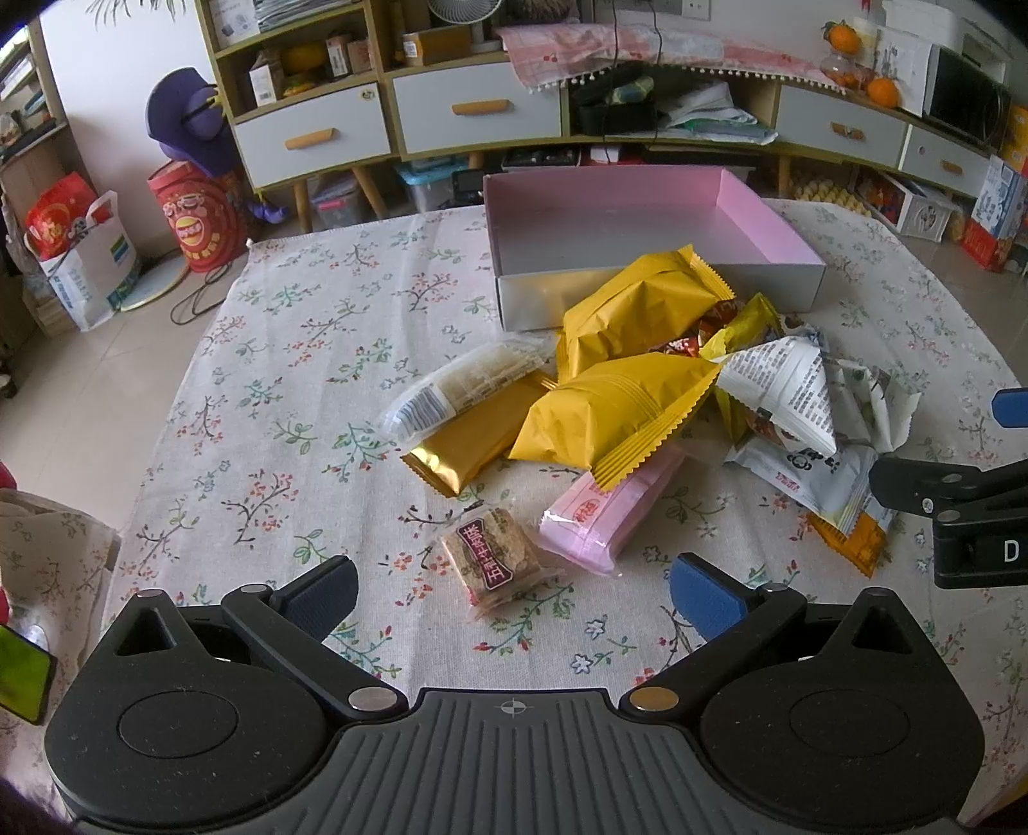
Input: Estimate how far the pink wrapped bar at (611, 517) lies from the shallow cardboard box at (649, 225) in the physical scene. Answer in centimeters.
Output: I get 32cm.
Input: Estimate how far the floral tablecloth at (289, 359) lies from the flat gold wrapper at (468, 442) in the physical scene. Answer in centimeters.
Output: I get 18cm.
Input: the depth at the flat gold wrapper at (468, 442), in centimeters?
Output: That's 26cm.
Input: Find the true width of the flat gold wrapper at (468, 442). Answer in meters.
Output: 0.03m, roughly.
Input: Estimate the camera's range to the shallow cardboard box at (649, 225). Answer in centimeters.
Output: Somewhere near 41cm.
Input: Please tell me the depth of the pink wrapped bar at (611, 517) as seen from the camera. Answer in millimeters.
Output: Maybe 206mm.
